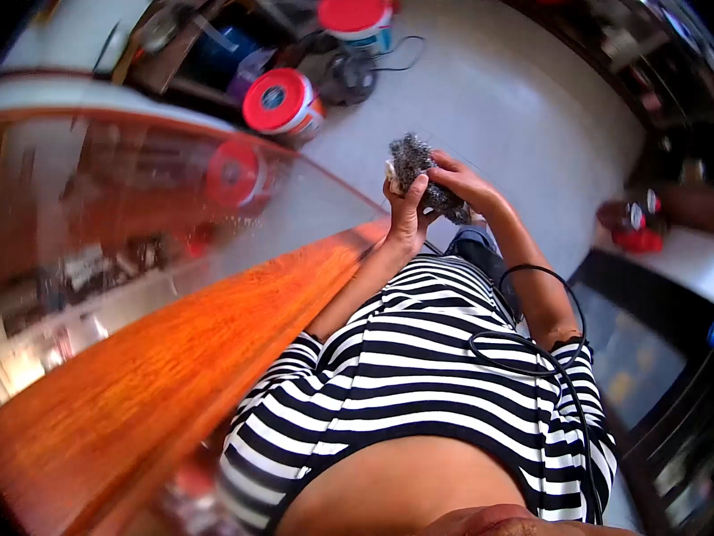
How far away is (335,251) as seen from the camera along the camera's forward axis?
0.406 meters

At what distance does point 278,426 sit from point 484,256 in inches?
19.51

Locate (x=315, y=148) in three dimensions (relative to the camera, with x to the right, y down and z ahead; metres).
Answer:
(-0.248, -0.706, 1.513)

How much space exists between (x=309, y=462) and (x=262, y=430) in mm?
51

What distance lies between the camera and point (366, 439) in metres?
0.166

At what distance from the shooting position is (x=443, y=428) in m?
0.154

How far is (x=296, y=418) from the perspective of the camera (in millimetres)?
193

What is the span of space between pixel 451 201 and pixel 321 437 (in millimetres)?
357

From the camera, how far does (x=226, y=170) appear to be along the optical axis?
115.7 centimetres

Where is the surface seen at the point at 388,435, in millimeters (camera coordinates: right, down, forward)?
(21, 115, 164)

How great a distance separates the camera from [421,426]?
16.0 cm

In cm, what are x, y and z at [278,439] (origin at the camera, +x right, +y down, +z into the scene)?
(-6.2, 13.1, 17.5)

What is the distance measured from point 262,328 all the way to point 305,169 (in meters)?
1.312

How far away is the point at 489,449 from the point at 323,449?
117 mm

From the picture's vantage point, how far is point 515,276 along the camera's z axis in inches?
14.69

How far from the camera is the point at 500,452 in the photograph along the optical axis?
0.444 ft

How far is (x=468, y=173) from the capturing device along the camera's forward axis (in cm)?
36.4

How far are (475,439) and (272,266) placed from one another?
0.756 feet
